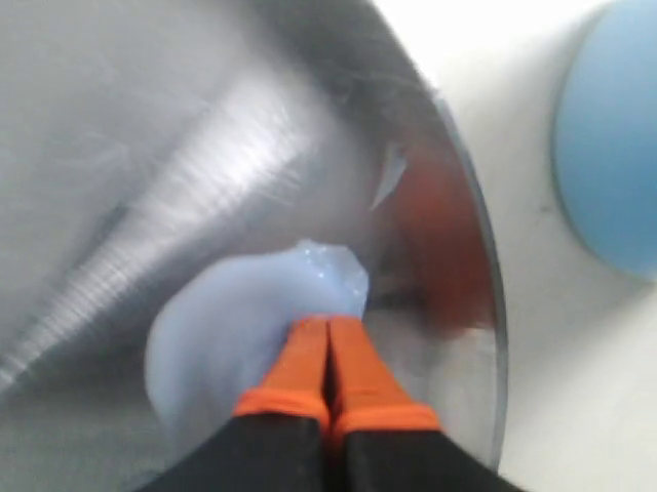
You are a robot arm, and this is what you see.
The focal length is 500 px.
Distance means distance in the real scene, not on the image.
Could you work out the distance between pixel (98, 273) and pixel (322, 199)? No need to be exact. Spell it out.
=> five centimetres
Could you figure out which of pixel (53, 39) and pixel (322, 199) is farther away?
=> pixel (322, 199)
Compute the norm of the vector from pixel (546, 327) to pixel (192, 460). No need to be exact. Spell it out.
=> twelve centimetres
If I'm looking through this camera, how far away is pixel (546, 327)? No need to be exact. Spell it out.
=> fifteen centimetres
